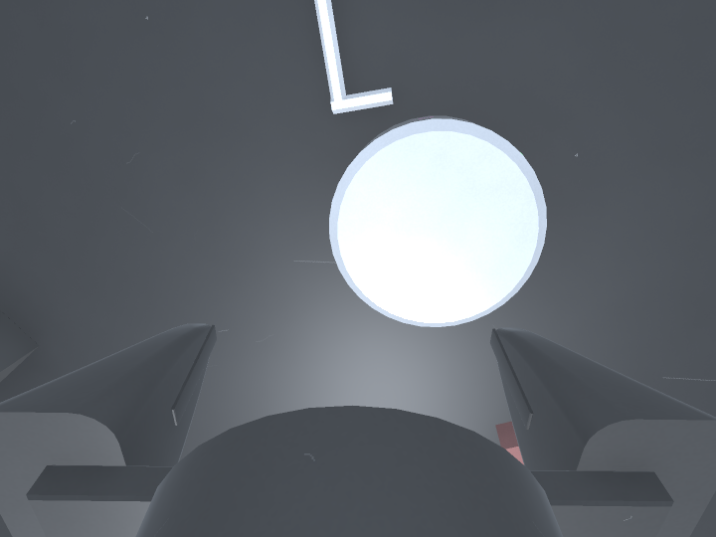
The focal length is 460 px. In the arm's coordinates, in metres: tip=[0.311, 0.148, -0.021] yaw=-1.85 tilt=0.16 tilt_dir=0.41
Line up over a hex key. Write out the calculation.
Hex key: at (335, 69)
Spot straight below the gripper: (374, 246)
Offset right in the image ≈ -0.020 m
Offset up in the image ≈ 0.066 m
Image right, in the arm's axes = (cos(yaw), sin(yaw)) = (cos(-1.85), sin(-1.85)) = (-0.276, -0.961)
Image up, in the arm's axes = (-sin(yaw), cos(yaw)) = (0.961, -0.276)
Move = offset right · image right + offset up · image up = -0.020 · (-0.276, -0.961) + 0.066 · (0.961, -0.276) = (0.069, 0.001) m
New position = tip + move = (0.311, 0.148) + (0.069, 0.001) = (0.380, 0.149) m
Distance to move = √(0.069² + 0.001²) = 0.069 m
Lined up before the move (within 0.02 m)? 0.069 ≥ 0.02, so no
